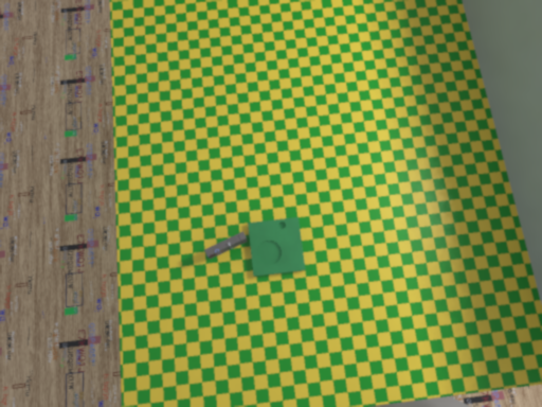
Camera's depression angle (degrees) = 76
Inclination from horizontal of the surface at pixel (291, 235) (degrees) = 0
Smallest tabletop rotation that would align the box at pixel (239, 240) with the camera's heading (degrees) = 63
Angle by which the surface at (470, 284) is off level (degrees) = 0
